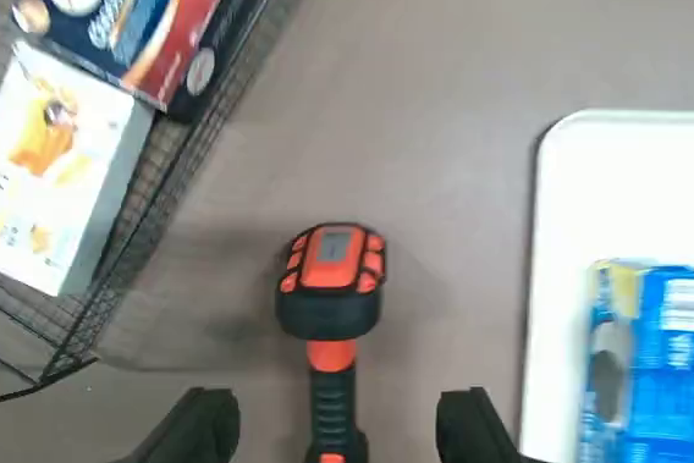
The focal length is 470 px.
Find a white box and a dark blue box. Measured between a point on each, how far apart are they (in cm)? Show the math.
White box: at (55, 167), depth ≈ 32.0 cm
Dark blue box: at (139, 16), depth ≈ 29.9 cm
Gap in the image plane ≈ 11.5 cm
Depth gap = 32.0 - 29.9 = 2.1 cm
Total distance = √(gap in the image plane² + depth gap²) = √(11.5² + 2.1²) = 11.7 cm
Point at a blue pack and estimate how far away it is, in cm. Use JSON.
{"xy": [660, 382], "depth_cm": 30.7}
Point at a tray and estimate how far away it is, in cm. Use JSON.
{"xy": [639, 180], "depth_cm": 34.6}
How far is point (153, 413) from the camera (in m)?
0.387
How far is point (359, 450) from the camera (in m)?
0.319
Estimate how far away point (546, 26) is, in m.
0.340
